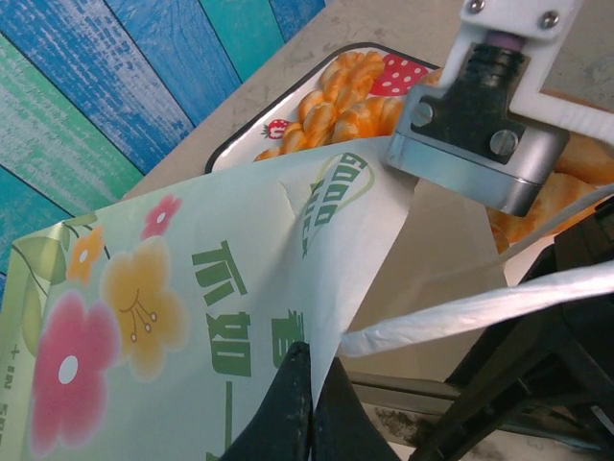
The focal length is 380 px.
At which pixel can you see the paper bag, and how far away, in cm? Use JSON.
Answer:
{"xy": [192, 288], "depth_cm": 15.2}

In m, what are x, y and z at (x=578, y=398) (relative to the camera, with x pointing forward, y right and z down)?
(0.080, 0.059, 0.036)

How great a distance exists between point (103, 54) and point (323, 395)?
455 millimetres

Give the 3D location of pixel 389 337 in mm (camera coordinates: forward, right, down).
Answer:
(93, 20, 26)

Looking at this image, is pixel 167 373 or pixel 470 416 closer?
pixel 470 416

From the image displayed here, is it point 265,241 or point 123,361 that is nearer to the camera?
point 265,241

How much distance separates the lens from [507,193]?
0.09m

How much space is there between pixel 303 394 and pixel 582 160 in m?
0.31

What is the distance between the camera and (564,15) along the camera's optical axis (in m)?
0.07

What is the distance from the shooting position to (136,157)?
47.4 centimetres

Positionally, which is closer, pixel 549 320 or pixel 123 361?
pixel 549 320

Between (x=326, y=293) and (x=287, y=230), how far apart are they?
0.120ft

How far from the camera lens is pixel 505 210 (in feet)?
0.29

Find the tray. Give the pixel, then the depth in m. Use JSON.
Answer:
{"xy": [255, 143], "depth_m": 0.437}

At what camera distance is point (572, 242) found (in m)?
0.12

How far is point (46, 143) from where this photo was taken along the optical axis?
0.40m

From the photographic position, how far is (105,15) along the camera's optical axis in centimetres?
38.3

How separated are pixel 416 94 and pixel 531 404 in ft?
0.27

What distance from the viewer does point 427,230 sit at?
0.31 meters
